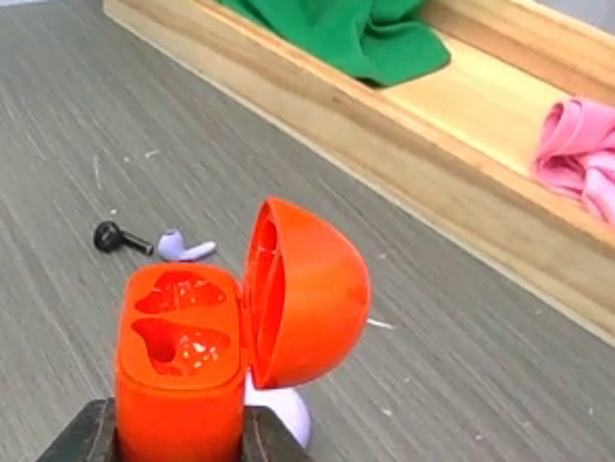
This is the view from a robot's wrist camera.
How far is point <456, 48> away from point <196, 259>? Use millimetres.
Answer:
349 mm
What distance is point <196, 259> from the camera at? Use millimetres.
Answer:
440 mm
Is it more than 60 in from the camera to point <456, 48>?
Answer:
no
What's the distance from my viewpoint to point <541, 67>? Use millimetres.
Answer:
666 mm
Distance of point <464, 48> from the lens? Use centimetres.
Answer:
70 cm
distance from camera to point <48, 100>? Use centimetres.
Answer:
55 cm
